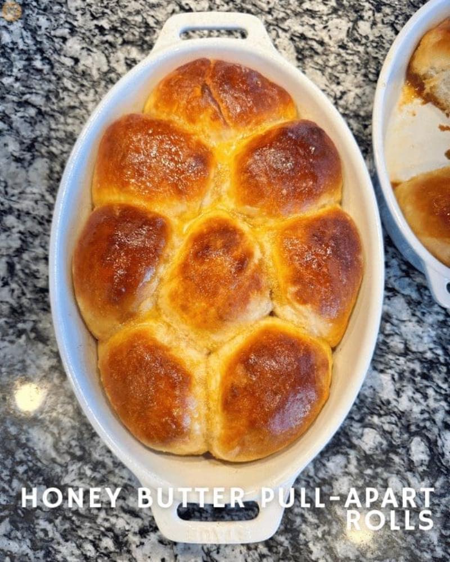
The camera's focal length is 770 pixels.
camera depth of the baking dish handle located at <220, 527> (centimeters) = 48.4
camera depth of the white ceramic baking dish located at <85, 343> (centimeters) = 50.4
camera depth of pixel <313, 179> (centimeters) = 50.0
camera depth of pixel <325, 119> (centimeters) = 52.4
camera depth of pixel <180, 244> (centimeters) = 49.3
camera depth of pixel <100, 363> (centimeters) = 49.8
